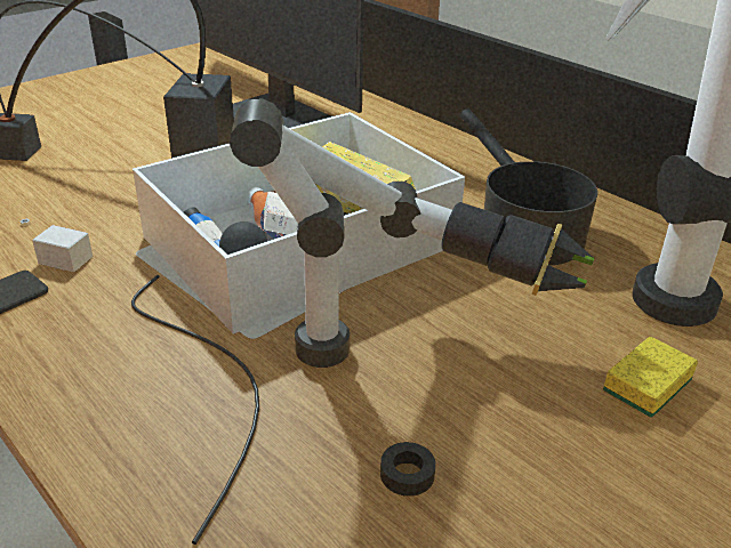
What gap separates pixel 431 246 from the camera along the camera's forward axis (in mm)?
1189

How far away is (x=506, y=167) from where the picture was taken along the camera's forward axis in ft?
4.123

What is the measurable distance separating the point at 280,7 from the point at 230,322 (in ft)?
2.393

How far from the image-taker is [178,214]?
1.054m

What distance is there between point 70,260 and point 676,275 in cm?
85.8

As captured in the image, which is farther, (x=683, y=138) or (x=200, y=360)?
(x=683, y=138)

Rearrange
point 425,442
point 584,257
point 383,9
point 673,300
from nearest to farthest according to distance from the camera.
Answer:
1. point 425,442
2. point 584,257
3. point 673,300
4. point 383,9

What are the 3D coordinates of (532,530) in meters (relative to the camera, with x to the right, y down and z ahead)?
(0.168, 0.258, 0.778)

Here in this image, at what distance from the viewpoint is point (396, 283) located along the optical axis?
1.135 metres

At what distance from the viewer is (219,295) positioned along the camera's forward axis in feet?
3.355

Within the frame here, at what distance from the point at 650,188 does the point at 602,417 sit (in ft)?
1.817

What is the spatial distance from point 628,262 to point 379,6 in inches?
31.67

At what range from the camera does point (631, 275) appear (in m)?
1.165

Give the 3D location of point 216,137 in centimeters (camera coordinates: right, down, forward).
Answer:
(-26.0, -23.8, 134.8)

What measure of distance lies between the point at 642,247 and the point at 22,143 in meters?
1.108

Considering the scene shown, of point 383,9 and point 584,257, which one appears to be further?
point 383,9

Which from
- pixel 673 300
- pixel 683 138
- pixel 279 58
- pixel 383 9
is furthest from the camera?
pixel 383 9

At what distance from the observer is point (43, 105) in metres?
1.668

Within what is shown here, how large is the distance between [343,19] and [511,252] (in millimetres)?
634

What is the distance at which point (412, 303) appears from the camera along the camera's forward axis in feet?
3.594

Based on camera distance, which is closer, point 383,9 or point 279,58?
point 279,58

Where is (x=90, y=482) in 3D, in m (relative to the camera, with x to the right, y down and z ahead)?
(-0.291, 0.220, 0.817)

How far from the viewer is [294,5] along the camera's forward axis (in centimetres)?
144.2
